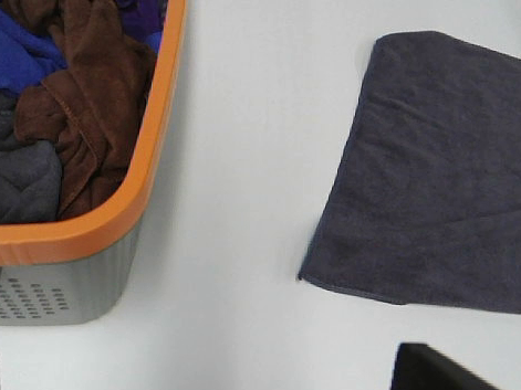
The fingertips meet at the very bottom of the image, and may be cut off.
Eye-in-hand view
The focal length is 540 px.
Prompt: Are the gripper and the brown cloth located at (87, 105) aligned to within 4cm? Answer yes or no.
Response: No

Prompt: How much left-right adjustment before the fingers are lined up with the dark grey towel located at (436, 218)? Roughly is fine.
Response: 9in to the right

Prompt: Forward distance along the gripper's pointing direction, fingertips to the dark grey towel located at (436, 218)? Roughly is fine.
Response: ~14in

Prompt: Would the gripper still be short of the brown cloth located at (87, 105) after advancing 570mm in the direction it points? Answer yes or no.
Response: No

